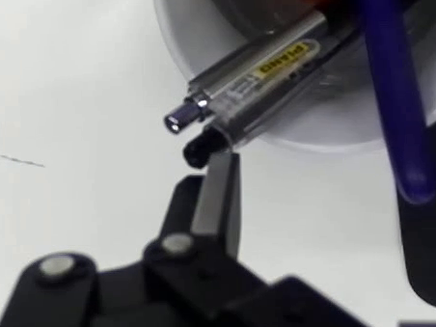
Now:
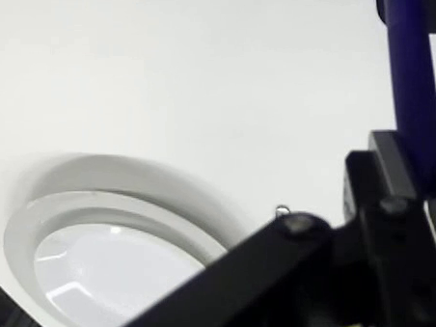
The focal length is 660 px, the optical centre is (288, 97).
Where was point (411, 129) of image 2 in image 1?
moved
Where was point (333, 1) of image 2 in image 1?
[342, 269]
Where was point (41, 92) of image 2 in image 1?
out of view
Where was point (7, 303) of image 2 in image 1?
out of view
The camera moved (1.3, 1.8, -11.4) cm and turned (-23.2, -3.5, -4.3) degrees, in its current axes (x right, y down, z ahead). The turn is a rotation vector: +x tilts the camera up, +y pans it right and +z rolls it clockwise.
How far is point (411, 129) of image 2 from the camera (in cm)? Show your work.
In image 1: it moved, so can't triangulate
Depth by eye ≈ 16.5 cm
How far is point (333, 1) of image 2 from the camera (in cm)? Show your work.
In image 1: (342, 269)
Lens distortion: small
With the camera's turn undone = (342, 269) rotated by (23.2, 3.5, 4.3) degrees = (379, 3)
Disparity in x = 379 − 333 = 46 px
Pixels from centre = 379 − 288 = 91 px
Depth = (focal length × move right − pixels from centre × move ahead) ÷ disparity = (660 × 1.3 − 91 × (-11.4)) ÷ 46 = (858 − (-1037.4)) ÷ 46 = 1895.4 ÷ 46 = 41.2 cm
